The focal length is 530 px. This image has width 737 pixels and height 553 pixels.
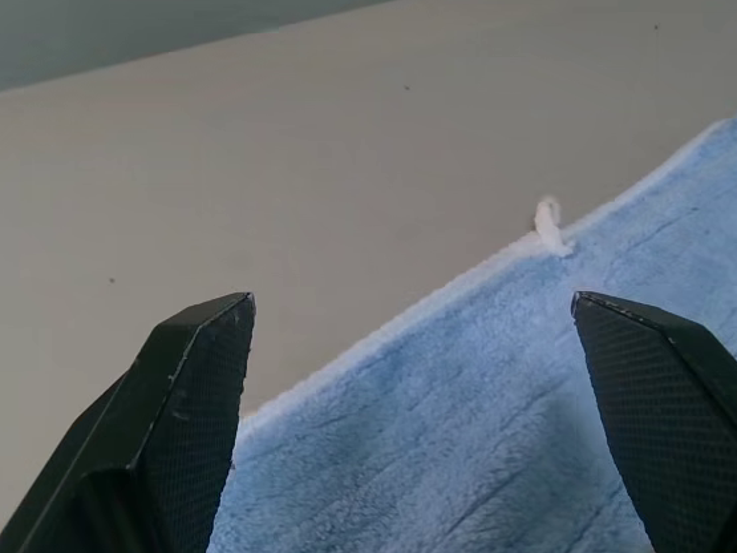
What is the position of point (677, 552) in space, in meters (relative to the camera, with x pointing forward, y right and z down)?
(0.072, 0.042, 0.038)

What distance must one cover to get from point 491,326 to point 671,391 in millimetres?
89

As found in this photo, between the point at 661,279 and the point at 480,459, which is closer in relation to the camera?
the point at 480,459

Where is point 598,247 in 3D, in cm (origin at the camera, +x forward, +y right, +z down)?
(19.4, 8.5, -1.1)

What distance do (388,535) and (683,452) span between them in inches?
2.66

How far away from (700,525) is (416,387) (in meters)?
0.084

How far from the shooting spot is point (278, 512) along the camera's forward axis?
11.9cm

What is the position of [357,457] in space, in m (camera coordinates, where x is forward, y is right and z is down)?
(0.130, -0.003, 0.045)

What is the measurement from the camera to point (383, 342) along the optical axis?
159mm

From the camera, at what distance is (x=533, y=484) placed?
11.8 cm

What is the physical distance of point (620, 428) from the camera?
0.087 meters

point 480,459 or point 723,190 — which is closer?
point 480,459

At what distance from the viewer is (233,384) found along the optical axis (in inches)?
3.51

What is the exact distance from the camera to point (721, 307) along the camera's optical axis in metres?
0.168

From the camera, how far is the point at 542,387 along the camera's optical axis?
14.0 cm

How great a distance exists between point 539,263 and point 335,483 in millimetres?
107

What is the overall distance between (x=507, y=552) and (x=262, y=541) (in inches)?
2.08

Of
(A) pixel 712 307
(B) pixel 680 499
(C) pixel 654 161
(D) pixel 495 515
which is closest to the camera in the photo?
(B) pixel 680 499

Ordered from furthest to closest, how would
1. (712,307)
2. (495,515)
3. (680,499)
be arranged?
(712,307)
(495,515)
(680,499)

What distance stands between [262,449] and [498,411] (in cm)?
6.1

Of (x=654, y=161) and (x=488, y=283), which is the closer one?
(x=488, y=283)

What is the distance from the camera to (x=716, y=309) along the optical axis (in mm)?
168

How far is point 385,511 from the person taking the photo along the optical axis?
11.9 centimetres
